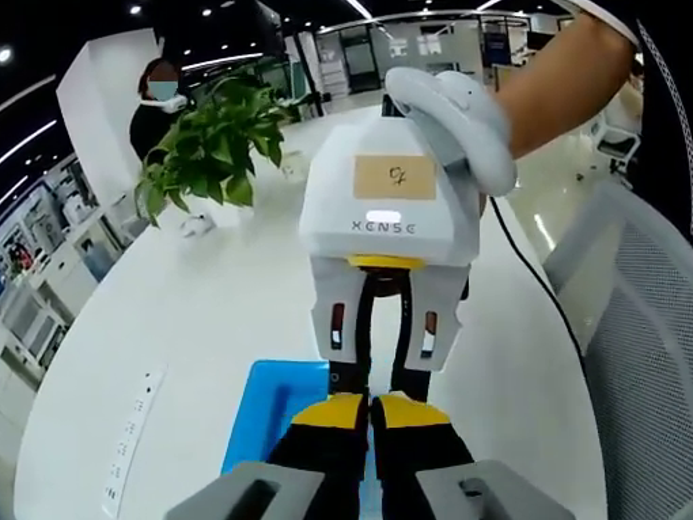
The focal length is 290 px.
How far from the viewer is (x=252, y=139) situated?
538mm

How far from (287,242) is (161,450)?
16.93 inches

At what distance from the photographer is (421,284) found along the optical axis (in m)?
0.146

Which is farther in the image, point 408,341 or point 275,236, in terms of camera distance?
point 275,236

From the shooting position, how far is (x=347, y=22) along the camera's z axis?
4.601m

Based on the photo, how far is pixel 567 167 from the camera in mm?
1951

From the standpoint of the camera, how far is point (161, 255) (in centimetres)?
68.8

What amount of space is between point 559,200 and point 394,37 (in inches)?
205.75

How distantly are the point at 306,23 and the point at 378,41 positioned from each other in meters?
1.675

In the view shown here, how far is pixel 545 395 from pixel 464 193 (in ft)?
0.823

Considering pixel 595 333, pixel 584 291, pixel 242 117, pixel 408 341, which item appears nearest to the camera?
pixel 408 341

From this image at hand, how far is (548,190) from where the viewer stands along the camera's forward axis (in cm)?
176.2

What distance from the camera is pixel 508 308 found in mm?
310

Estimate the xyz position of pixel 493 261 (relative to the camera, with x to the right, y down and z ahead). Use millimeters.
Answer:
(213, 1, 377)

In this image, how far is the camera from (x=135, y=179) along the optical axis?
6.710 ft

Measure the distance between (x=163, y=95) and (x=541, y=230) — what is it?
228.1 centimetres

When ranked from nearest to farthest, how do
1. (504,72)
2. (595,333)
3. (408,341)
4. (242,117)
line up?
(408,341) → (595,333) → (242,117) → (504,72)

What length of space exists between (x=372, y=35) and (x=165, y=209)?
6002mm

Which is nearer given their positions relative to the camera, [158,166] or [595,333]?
[595,333]

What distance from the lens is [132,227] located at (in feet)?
6.173

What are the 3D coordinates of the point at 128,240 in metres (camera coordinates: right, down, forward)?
(-1.844, -0.170, 1.903)

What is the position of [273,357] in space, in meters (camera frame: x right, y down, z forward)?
(-0.095, 0.125, 0.348)

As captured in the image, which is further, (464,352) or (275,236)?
(275,236)
